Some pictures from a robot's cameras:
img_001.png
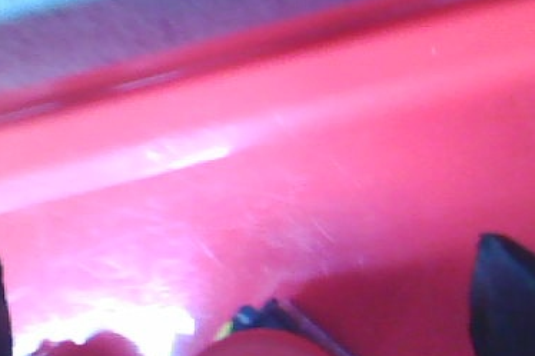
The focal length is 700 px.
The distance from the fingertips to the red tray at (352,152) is 91 mm.
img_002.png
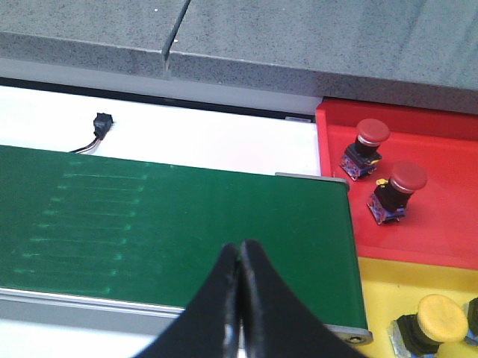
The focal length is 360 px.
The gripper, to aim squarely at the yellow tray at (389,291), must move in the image down.
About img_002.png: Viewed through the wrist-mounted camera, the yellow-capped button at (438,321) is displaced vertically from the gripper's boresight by 140 mm down.
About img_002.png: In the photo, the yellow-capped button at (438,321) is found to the right of the gripper.
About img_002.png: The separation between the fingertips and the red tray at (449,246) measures 385 mm.
